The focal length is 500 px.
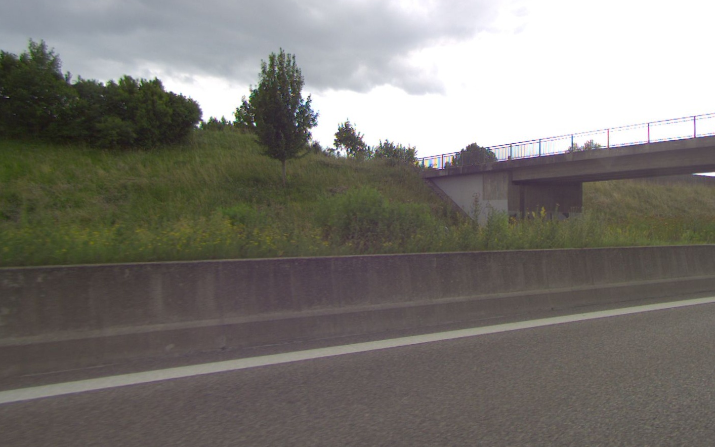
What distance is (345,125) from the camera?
78.1m

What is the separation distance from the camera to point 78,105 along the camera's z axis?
36368 millimetres

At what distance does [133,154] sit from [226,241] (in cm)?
3294

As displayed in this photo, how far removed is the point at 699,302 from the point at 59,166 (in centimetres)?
3463

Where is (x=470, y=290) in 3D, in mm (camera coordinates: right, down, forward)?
(1627, 923, 7051)

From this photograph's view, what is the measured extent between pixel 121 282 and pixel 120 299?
0.54 ft

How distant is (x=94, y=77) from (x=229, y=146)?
10.8m

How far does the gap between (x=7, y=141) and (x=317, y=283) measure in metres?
36.3

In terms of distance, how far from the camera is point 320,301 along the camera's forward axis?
237 inches

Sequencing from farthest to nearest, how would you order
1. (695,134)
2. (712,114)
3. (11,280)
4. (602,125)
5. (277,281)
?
1. (602,125)
2. (695,134)
3. (712,114)
4. (277,281)
5. (11,280)

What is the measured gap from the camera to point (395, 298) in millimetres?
6492

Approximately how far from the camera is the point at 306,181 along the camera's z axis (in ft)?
126

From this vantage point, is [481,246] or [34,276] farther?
[481,246]

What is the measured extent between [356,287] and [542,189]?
121ft

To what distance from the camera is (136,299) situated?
204 inches

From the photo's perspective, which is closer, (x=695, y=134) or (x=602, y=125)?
(x=695, y=134)

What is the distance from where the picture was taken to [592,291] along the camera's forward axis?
8.12 metres

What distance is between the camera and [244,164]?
38607 millimetres

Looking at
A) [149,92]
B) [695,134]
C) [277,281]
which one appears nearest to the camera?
[277,281]

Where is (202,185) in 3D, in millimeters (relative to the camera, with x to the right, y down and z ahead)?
(-10335, -2450, 34139)

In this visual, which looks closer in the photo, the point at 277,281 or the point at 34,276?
the point at 34,276

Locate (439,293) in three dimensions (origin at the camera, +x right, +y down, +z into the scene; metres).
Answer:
(1.14, 0.93, 6.81)

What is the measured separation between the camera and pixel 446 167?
41689mm
